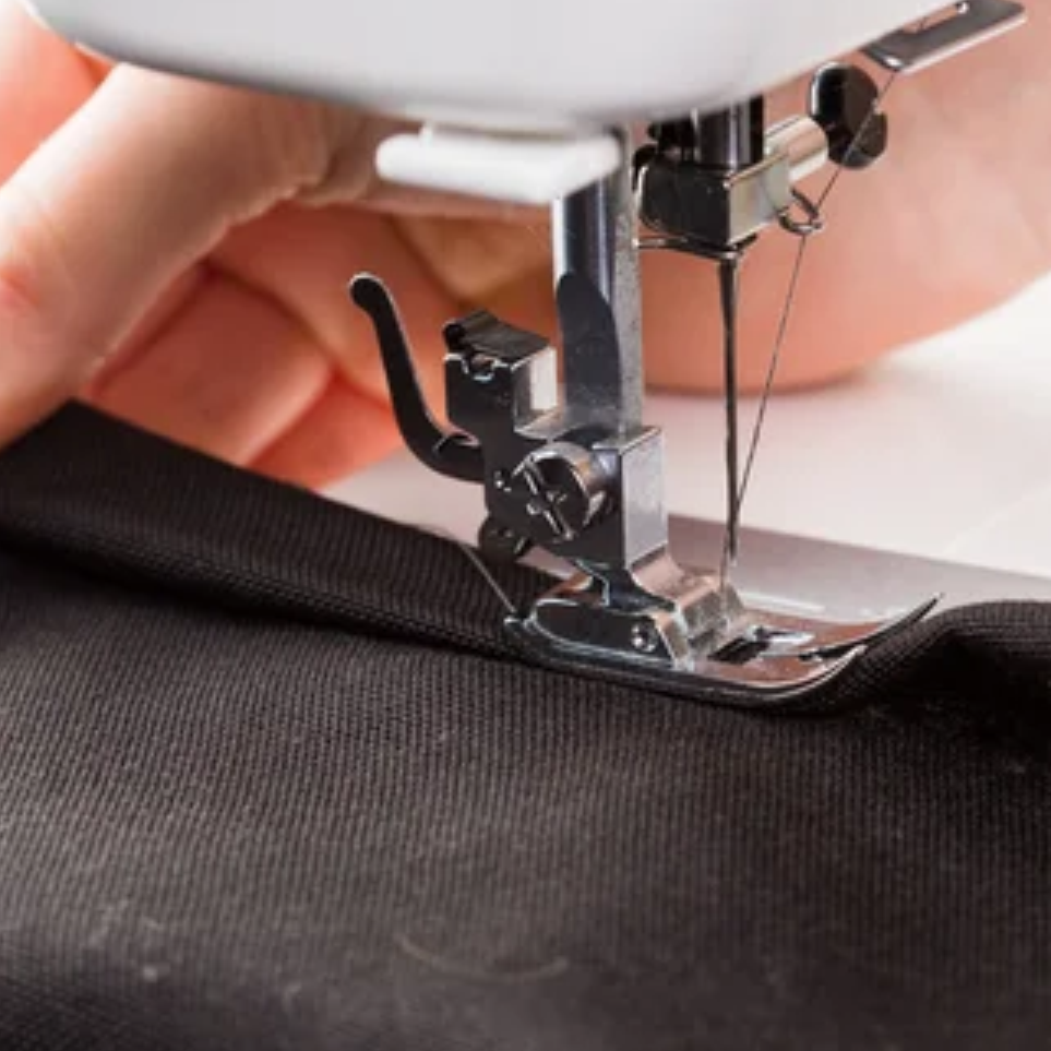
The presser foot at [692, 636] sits 29.1 centimeters from the camera.
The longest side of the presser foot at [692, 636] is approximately 3.2 centimeters.
